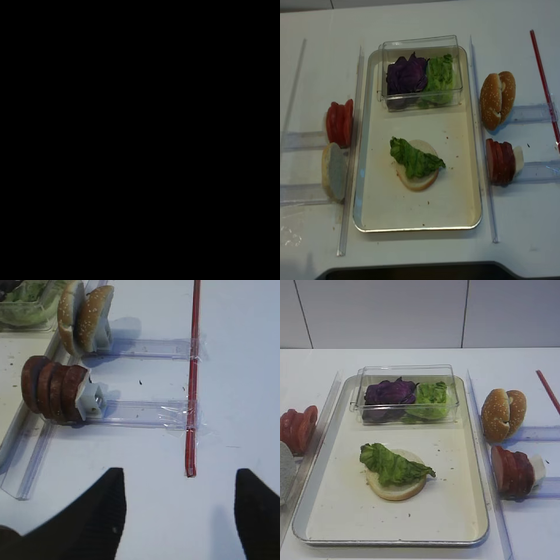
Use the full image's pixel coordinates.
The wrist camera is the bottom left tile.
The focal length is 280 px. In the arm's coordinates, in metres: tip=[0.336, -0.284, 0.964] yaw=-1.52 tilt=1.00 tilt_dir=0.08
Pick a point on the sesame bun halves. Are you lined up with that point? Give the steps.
Sesame bun halves: at (83, 315)
Where the gripper would land if lowered vertically: (188, 556)
Offset right in the image ~ -0.117 m
Offset up in the image ~ 0.242 m
Image right, in the arm's axes = (cos(yaw), sin(yaw)) = (cos(-1.52), sin(-1.52)) = (0.051, -0.999)
Image up, in the arm's axes = (-sin(yaw), cos(yaw)) = (0.999, 0.051)
Move = offset right * image right + offset up * image up = -0.117 * (0.051, -0.999) + 0.242 * (0.999, 0.051) = (0.236, 0.129) m
Goal = tip + move = (0.336, -0.284) + (0.236, 0.129) = (0.572, -0.155) m
Length of the move = sqrt(0.236**2 + 0.129**2) = 0.269 m
Lined up (within 0.02 m)? 0.269 >= 0.02, so no
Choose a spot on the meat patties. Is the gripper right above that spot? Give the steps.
Meat patties: at (51, 391)
Where the gripper would land if lowered vertically: (188, 556)
Offset right in the image ~ -0.136 m
Offset up in the image ~ 0.143 m
Image right, in the arm's axes = (cos(yaw), sin(yaw)) = (cos(-1.52), sin(-1.52)) = (0.051, -0.999)
Image up, in the arm's axes = (-sin(yaw), cos(yaw)) = (0.999, 0.051)
Move = offset right * image right + offset up * image up = -0.136 * (0.051, -0.999) + 0.143 * (0.999, 0.051) = (0.136, 0.143) m
Goal = tip + move = (0.336, -0.284) + (0.136, 0.143) = (0.472, -0.141) m
Length of the move = sqrt(0.136**2 + 0.143**2) = 0.197 m
Lined up (within 0.02 m)? 0.197 >= 0.02, so no
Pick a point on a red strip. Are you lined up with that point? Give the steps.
Red strip: at (192, 426)
Where the gripper would land if lowered vertically: (188, 556)
Offset right in the image ~ 0.007 m
Offset up in the image ~ 0.135 m
Image right, in the arm's axes = (cos(yaw), sin(yaw)) = (cos(-1.52), sin(-1.52)) = (0.051, -0.999)
Image up, in the arm's axes = (-sin(yaw), cos(yaw)) = (0.999, 0.051)
Move = offset right * image right + offset up * image up = 0.007 * (0.051, -0.999) + 0.135 * (0.999, 0.051) = (0.135, 0.000) m
Goal = tip + move = (0.336, -0.284) + (0.135, 0.000) = (0.471, -0.284) m
Length of the move = sqrt(0.135**2 + 0.000**2) = 0.135 m
Lined up (within 0.02 m)? 0.135 >= 0.02, so no
